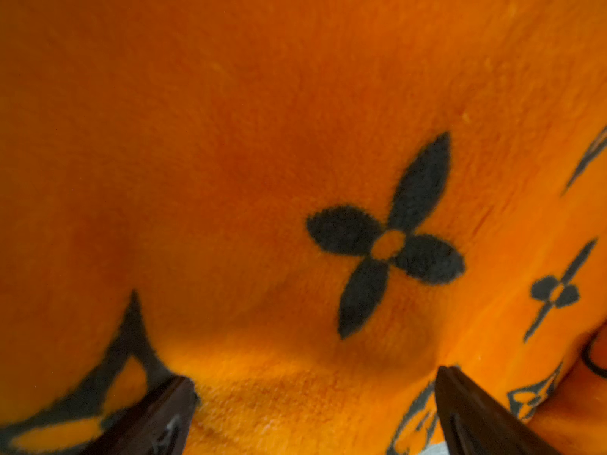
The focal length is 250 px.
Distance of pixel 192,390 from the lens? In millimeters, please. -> That's 85 millimeters.
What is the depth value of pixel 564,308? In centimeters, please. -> Maybe 12.8 centimeters.
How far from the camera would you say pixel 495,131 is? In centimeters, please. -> Around 6.6 centimeters.
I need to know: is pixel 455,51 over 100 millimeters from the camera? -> No.
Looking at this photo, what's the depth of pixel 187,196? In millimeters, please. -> It's roughly 63 millimeters from the lens.
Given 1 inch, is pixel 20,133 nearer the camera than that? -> No.
